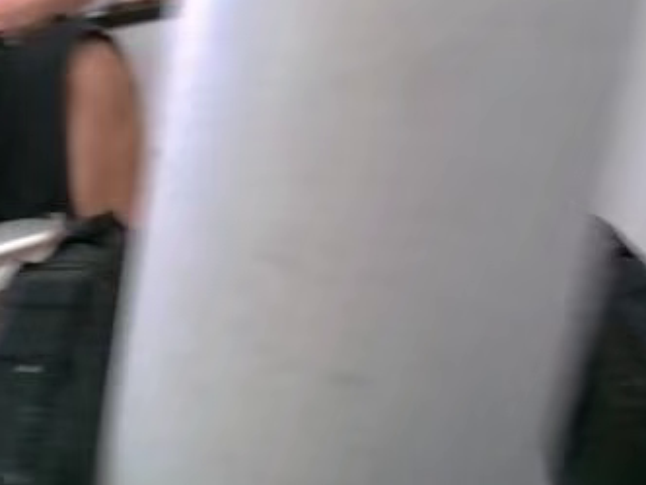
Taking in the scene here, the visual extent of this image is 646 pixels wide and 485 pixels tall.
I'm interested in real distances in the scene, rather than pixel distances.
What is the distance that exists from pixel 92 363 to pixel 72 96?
0.924 meters

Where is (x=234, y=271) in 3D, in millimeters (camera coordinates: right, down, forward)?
(-7, 2, 60)

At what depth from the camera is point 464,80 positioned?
0.057m

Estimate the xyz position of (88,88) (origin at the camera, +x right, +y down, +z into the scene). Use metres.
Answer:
(-0.285, -0.186, 0.922)

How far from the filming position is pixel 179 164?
6.2 centimetres

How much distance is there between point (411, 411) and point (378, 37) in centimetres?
2.8

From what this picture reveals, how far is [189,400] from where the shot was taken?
6.3 centimetres

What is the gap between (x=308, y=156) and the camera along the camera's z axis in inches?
2.25

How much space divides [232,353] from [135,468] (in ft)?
0.044

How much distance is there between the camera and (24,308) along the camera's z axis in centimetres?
7.0

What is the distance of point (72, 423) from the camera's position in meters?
0.062

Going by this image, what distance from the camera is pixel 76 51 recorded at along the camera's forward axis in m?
0.913

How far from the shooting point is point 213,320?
0.201 feet

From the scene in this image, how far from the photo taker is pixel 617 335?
72 mm

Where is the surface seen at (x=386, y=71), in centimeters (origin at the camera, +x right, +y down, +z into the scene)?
(0.4, -1.2, 5.6)

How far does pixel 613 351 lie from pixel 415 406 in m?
0.022

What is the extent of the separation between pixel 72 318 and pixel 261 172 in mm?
23
